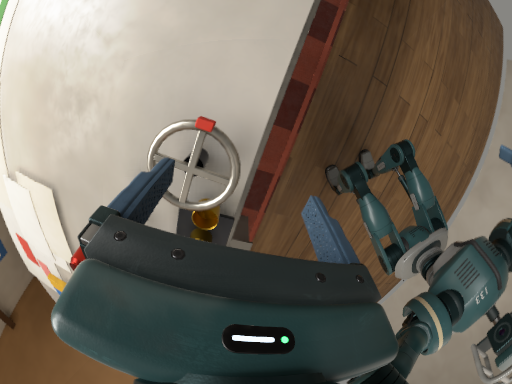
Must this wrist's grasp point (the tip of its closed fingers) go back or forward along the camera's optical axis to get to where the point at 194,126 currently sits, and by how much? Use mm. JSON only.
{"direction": "forward", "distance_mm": 102}

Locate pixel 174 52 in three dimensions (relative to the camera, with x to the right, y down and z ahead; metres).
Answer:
(-0.138, -0.237, 0.252)

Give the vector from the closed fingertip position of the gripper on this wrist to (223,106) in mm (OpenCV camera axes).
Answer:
(-45, -142, 154)

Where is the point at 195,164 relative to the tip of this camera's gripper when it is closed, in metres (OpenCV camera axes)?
(-0.081, -0.039, 0.132)

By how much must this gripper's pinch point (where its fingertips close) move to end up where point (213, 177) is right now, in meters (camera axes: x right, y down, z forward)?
(-0.055, -0.020, 0.144)

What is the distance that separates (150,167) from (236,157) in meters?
0.14

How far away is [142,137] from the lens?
0.32m

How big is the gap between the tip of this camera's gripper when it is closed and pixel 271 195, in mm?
1095

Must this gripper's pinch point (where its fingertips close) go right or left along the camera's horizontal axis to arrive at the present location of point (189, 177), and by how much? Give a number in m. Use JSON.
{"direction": "left", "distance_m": 0.094}

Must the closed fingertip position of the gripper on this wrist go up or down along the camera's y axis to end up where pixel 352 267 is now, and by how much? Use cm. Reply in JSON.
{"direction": "down", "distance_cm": 3.6}

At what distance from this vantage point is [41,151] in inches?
11.53

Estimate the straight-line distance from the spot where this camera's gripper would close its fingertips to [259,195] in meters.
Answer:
1.08

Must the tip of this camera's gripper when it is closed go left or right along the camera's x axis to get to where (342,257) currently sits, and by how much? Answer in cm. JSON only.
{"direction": "right", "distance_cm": 6.0}

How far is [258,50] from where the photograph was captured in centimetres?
26.2

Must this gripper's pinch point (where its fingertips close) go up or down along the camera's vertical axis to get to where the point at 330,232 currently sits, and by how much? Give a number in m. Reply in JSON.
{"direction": "down", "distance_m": 0.029}

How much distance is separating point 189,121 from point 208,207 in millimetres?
143

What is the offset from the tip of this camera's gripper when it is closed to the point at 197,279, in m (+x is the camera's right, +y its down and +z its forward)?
(-0.006, 0.028, -0.102)

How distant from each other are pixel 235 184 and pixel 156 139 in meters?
0.14

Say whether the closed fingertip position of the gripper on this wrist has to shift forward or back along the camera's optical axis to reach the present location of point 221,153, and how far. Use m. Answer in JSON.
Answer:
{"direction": "forward", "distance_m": 0.195}

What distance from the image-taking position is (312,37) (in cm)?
78.9
